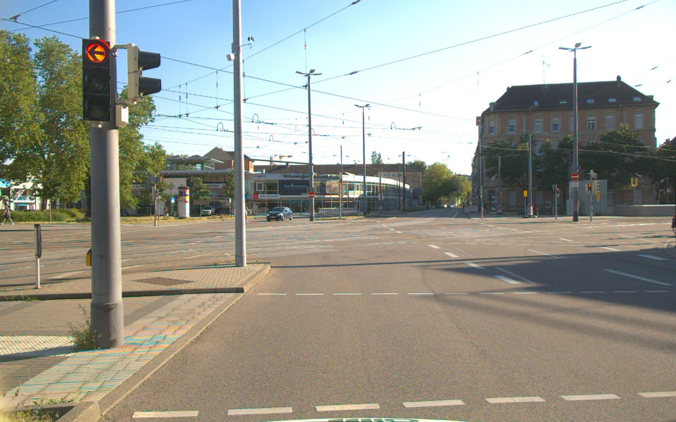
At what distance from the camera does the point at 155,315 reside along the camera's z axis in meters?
8.02

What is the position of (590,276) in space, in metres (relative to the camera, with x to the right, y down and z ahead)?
(5.90, 1.56, 13.54)

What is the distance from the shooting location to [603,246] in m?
22.3

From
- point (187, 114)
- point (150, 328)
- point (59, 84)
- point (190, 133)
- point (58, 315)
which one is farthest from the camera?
point (59, 84)

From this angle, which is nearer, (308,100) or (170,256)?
(170,256)

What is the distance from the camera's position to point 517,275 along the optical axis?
13527 mm

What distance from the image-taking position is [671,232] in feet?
101

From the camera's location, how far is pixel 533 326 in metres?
7.65

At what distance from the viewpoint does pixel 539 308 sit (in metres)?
9.00

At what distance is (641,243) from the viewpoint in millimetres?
23717

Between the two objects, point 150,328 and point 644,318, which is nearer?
point 150,328

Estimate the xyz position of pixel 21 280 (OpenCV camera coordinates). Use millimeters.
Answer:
(-7011, 1506, 12385)

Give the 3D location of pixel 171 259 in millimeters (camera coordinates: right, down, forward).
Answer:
(-5139, 1464, 16944)

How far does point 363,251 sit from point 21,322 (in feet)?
41.5

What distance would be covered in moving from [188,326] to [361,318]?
237 cm

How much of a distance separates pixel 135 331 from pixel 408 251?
13312 millimetres

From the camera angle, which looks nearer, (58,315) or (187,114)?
(58,315)

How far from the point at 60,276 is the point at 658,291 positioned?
12.7 meters

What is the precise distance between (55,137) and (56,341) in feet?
207

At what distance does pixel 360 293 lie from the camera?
1045 cm

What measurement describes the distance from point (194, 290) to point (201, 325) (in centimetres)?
281

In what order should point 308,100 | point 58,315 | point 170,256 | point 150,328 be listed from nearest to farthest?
point 150,328, point 58,315, point 170,256, point 308,100

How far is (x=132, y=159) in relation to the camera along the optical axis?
71456 millimetres
